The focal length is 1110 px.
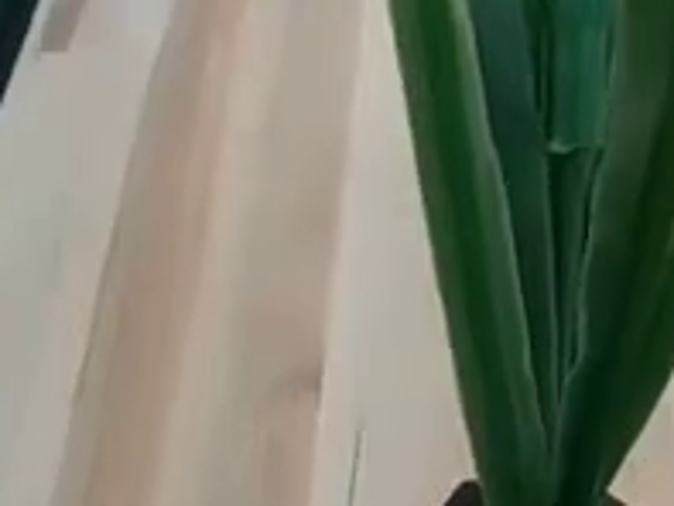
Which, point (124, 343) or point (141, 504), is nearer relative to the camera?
point (141, 504)

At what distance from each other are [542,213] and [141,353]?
0.813ft

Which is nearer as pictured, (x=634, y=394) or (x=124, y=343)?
(x=634, y=394)

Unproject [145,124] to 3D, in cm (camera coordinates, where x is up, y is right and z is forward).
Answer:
(4.3, -6.4, 39.2)

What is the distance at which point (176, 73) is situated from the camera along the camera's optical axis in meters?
0.404

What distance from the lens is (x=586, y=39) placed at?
0.302ft

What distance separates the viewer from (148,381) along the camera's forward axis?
31.8 centimetres

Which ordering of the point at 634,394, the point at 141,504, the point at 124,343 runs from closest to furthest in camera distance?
the point at 634,394, the point at 141,504, the point at 124,343

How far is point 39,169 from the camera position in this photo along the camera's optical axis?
0.396 metres

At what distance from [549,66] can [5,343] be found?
0.929 ft

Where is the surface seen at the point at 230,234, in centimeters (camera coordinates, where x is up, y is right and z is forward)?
(0.5, -3.1, 34.3)

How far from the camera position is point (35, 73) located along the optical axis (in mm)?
434

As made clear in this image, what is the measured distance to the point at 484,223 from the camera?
8.7cm

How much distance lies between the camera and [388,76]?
365mm

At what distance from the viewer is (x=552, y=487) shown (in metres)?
0.089

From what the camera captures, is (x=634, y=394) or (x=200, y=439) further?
(x=200, y=439)

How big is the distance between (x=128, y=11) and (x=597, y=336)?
37.8 cm

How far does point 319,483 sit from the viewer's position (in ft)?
0.910

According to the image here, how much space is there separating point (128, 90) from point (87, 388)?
0.127m

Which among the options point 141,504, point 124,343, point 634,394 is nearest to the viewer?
point 634,394

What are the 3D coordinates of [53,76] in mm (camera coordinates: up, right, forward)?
(64, -103, 430)

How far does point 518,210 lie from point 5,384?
273mm

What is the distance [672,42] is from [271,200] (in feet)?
0.882
